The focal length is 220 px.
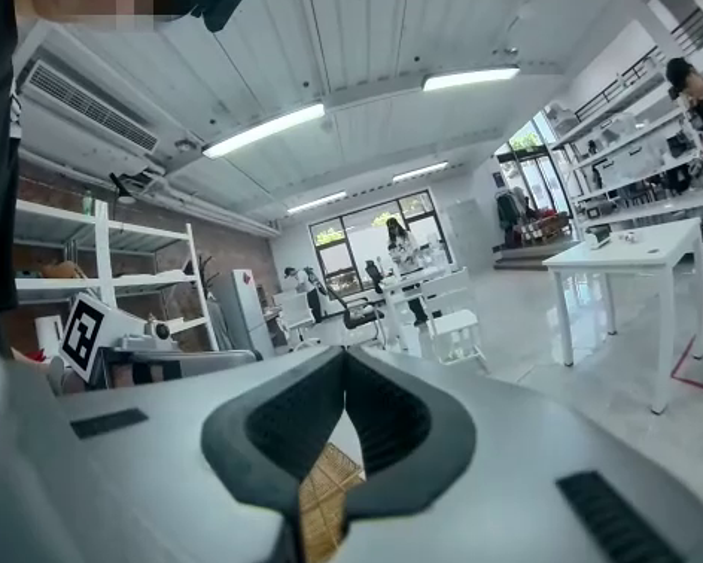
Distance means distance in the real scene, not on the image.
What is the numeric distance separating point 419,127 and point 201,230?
12.383ft

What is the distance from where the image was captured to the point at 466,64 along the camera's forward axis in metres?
1.583

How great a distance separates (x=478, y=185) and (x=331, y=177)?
338.2 cm

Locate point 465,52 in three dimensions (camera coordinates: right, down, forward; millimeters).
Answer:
(1210, -2270, 1406)

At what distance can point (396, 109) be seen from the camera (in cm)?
228.0

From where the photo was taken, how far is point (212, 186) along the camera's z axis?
2.926 metres

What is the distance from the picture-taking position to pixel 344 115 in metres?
2.189

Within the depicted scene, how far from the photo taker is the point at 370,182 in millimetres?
4211

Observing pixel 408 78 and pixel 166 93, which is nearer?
pixel 166 93

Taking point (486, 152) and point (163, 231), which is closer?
point (163, 231)

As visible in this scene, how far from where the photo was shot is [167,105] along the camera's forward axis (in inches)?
48.10

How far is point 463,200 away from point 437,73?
11.360 feet

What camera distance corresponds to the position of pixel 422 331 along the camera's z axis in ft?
9.662

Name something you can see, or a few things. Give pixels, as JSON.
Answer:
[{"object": "basket", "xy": [322, 496]}]

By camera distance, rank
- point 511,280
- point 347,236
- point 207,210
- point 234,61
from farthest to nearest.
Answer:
point 347,236 > point 511,280 > point 207,210 > point 234,61

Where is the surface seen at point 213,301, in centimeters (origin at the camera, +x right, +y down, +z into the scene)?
(-160.6, 28.3, 241.6)

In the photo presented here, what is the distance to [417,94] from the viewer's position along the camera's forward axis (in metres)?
2.043

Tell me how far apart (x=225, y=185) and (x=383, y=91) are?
2.706 m
